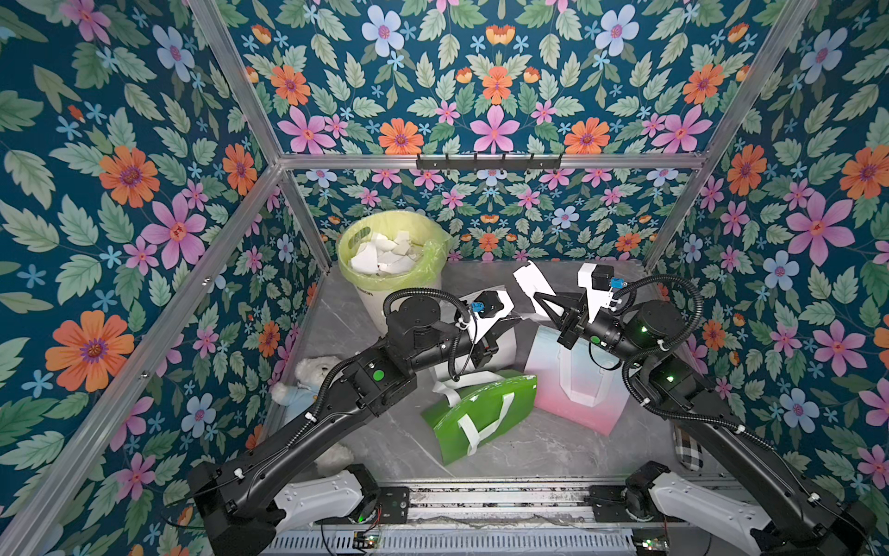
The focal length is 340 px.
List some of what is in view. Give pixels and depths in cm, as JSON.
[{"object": "green white tote bag", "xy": [476, 410], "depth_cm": 68.7}, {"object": "torn paper pieces in bin", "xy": [398, 255], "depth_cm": 90.7}, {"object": "black hook rack", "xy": [447, 164], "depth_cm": 92.8}, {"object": "aluminium front base rail", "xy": [446, 508], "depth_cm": 76.5}, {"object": "white perforated cable tray", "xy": [583, 542], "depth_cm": 71.3}]
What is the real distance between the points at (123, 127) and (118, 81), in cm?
7.1
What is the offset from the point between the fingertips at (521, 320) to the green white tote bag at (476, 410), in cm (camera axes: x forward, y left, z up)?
10.2, 7.6, -18.9
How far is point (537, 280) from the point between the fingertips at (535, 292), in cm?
2.7
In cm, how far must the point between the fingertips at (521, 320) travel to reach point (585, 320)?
10.5
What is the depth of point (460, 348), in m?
0.52
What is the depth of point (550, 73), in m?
0.80
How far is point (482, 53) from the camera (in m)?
0.76
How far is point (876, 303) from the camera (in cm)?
57.6
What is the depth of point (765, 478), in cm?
41.8
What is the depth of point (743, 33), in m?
0.74
